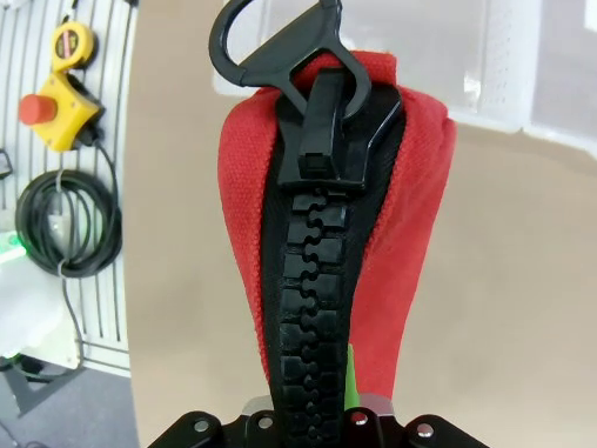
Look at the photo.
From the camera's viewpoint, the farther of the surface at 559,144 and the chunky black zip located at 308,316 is the surface at 559,144.
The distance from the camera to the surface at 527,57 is 25.1 centimeters.
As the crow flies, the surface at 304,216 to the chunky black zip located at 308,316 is 2.1 centimeters.
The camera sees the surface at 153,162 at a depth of 37.6 centimeters.
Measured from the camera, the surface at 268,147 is 9.8 centimeters away.
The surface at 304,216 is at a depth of 9.0 centimeters.
